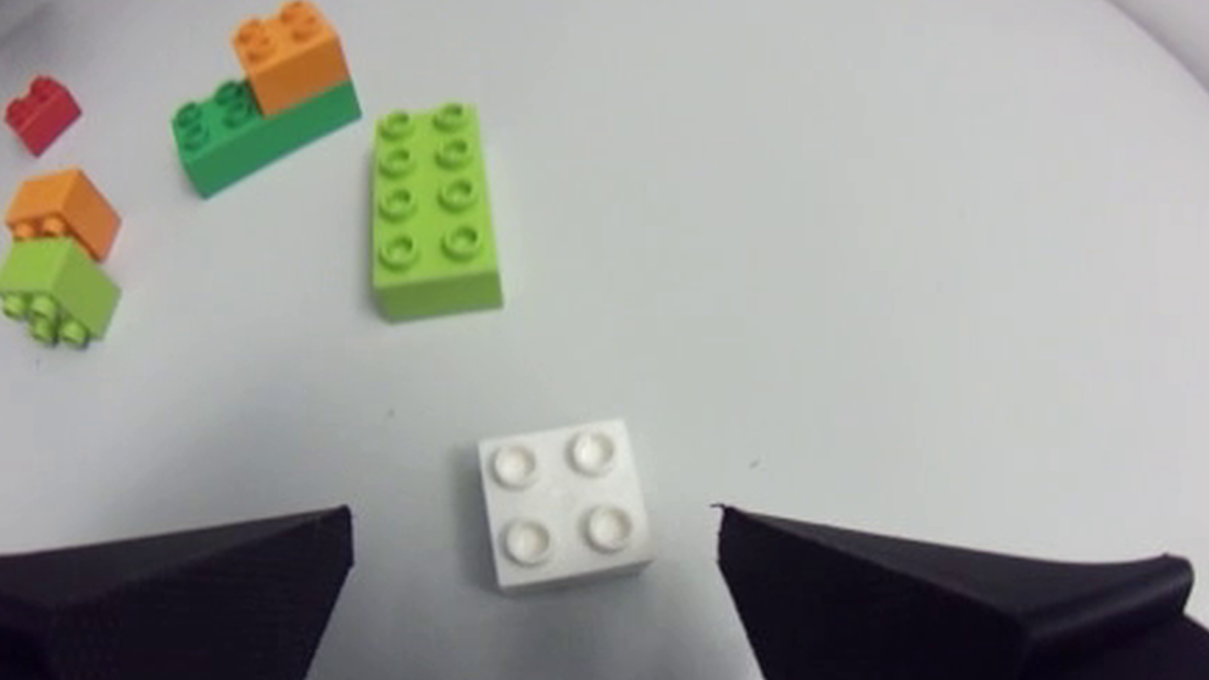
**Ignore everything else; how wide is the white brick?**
3 centimetres

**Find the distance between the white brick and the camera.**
13 centimetres

